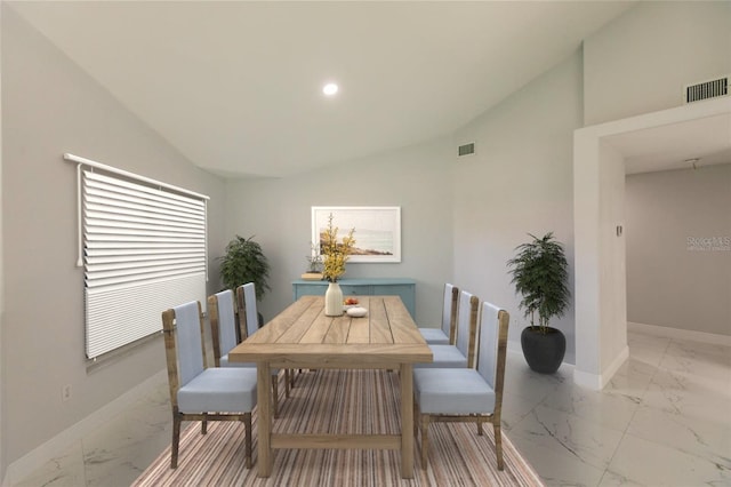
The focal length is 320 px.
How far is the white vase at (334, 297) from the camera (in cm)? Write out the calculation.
Endpoints: (334, 281), (334, 316)
Physical size ~ 29.2 cm
Size in pixels = 316 - 281 = 35 px
Depth = focal length * physical size / size in pixels = 320 * 29.2 / 35 = 267.0 cm
